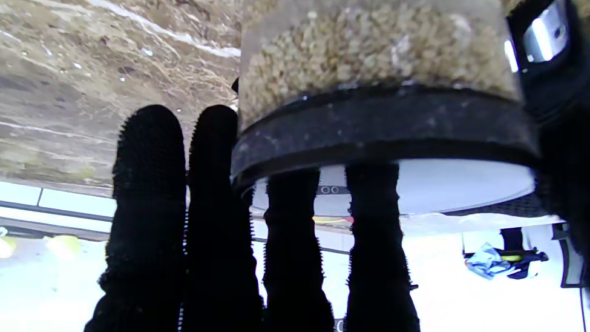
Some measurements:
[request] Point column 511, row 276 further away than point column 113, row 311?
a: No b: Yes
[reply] b: Yes
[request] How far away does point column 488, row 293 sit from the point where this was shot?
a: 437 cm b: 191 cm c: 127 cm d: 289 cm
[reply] b: 191 cm
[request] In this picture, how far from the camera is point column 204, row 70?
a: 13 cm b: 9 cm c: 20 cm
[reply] c: 20 cm
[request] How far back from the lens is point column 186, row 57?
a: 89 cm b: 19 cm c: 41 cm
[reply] b: 19 cm
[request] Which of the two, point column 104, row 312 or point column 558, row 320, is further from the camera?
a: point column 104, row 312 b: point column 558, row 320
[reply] b: point column 558, row 320
